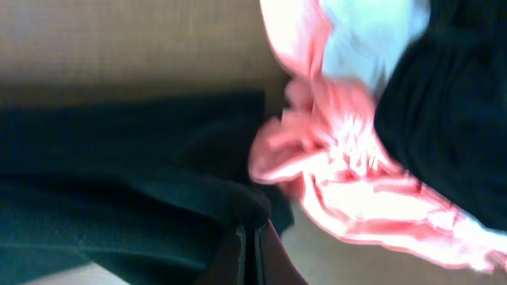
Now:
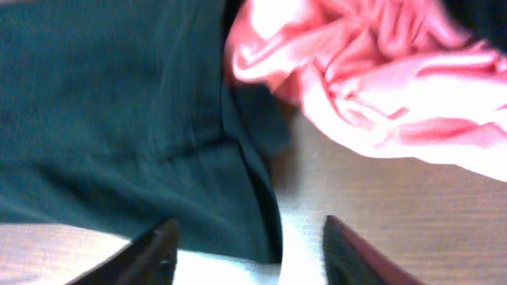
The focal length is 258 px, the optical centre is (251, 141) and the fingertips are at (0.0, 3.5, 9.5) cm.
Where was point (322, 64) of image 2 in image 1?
[314, 175]
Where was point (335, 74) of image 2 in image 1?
[322, 182]
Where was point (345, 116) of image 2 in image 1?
[329, 211]
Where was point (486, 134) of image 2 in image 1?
[422, 231]
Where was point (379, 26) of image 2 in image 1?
[349, 156]
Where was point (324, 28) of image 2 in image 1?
[314, 154]
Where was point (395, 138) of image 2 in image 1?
[363, 229]
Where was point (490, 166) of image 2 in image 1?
[428, 253]
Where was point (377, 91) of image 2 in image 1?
[349, 197]
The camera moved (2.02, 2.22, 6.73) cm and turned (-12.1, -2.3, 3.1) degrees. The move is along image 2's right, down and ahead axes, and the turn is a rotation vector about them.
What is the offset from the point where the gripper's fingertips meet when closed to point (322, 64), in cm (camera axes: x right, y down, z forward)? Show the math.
Match in image 1: (314, 175)
Lens distortion: small
Without the rotation = (314, 175) rotated by (12.1, 2.3, -3.1) degrees = (325, 117)
Parallax in y = 117 - 64 = 53 px
Pixels from centre = 117 - 141 = -24 px
Depth = (focal length × move down - pixels from centre × move ahead) / parallax = (258 × 2.22 - (-24) × 6.73) / 53 = (572.76 - (-161.52)) / 53 = 734.28 / 53 = 13.9 cm
Right of the camera = (x - centre x) × depth / focal length = (322 - 251) × 13.9 / 258 = 3.8 cm
Down from the camera = (y - centre y) × depth / focal length = (64 - 141) × 13.9 / 258 = -4.1 cm
From the fingertips = (right, down, depth) - fingertips = (3.8, -4.1, 13.9) - (0.0, 3.5, 9.5) = (3.8, -7.6, 4.4) cm
Would the fingertips close on that exact spot? no
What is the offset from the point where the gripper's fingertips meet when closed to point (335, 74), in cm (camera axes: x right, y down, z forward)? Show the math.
Match in image 1: (322, 182)
Lens distortion: small
Without the rotation = (322, 182) rotated by (12.1, 2.3, -3.1) degrees = (333, 123)
Parallax in y = 123 - 74 = 49 px
Pixels from centre = 123 - 141 = -18 px
Depth = (focal length × move down - pixels from centre × move ahead) / parallax = (258 × 2.22 - (-18) × 6.73) / 49 = (572.76 - (-121.14)) / 49 = 693.9 / 49 = 14.2 cm
Right of the camera = (x - centre x) × depth / focal length = (335 - 251) × 14.2 / 258 = 4.6 cm
Down from the camera = (y - centre y) × depth / focal length = (74 - 141) × 14.2 / 258 = -3.7 cm
From the fingertips = (right, down, depth) - fingertips = (4.6, -3.7, 14.2) - (0.0, 3.5, 9.5) = (4.6, -7.2, 4.7) cm
Would the fingertips close on that exact spot? no
